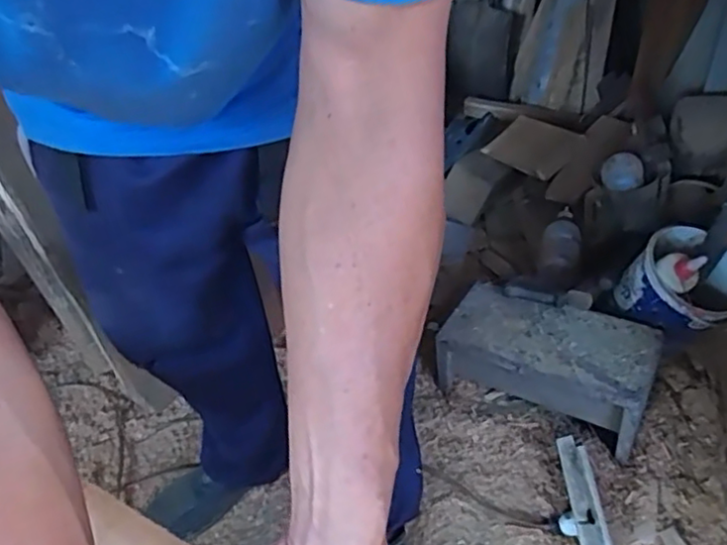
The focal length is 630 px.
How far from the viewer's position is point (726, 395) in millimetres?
1015

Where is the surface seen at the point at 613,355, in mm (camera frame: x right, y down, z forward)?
(417, 138, 1034)

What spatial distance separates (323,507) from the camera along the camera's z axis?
0.324 metres

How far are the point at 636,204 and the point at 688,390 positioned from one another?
0.455 meters

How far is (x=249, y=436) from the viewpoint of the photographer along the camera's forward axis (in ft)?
3.463

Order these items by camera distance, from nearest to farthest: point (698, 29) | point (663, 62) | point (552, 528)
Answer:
1. point (552, 528)
2. point (698, 29)
3. point (663, 62)

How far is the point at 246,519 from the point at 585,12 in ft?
6.528

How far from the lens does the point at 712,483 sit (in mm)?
965

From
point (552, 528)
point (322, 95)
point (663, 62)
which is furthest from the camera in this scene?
point (663, 62)

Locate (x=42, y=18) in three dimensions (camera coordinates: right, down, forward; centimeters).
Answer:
(-12.2, -9.7, 25.0)

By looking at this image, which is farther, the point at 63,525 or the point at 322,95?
the point at 63,525

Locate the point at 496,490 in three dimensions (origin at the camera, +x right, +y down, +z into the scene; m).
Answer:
(0.226, 0.369, 1.050)

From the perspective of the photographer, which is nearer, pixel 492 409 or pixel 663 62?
pixel 492 409

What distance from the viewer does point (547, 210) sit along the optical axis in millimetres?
1619

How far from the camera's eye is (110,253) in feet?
2.162

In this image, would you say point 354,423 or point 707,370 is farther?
point 707,370

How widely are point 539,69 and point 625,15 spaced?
13.83 inches

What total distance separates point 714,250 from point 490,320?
1.366 ft

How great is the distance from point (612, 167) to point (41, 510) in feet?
4.304

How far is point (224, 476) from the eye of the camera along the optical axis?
1063 millimetres

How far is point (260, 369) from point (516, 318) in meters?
0.482

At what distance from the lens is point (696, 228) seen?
1.135m

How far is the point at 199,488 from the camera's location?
3.406 ft
